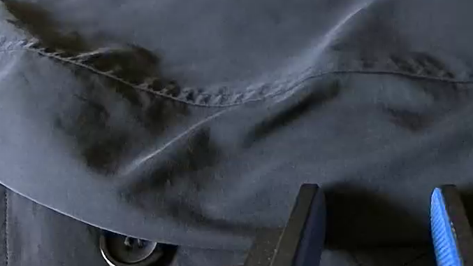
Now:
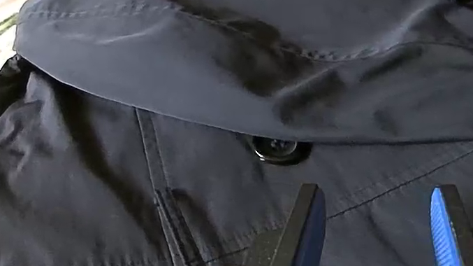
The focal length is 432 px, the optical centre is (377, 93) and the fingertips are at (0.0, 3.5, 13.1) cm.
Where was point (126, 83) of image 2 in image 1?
out of view
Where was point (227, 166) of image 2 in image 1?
out of view
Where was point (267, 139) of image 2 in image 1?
[118, 235]
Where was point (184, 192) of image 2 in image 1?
out of view
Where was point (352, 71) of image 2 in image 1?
[234, 128]
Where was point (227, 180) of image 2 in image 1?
out of view
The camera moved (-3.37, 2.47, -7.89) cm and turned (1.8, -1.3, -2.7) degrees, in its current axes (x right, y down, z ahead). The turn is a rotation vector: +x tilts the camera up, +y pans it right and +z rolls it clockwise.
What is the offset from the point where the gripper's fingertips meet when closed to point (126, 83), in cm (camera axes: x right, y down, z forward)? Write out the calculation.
In image 1: out of view, so can't triangulate
Depth: about 20.3 cm
Right of the camera: about -13.5 cm
Down from the camera: about -0.6 cm
From the fingertips = (right, down, depth) - fingertips = (-13.5, -0.6, 20.3) - (0.0, 3.5, 13.1) = (-13.5, -4.1, 7.2) cm
Is that point where the fingertips would close? no
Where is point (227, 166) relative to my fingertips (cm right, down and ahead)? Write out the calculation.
In image 1: out of view, so can't triangulate
Depth: about 18.5 cm
Right of the camera: about -6.8 cm
Down from the camera: about 3.3 cm
From the fingertips = (right, down, depth) - fingertips = (-6.8, 3.3, 18.5) - (0.0, 3.5, 13.1) = (-6.8, -0.2, 5.4) cm
Is that point where the fingertips would close? no
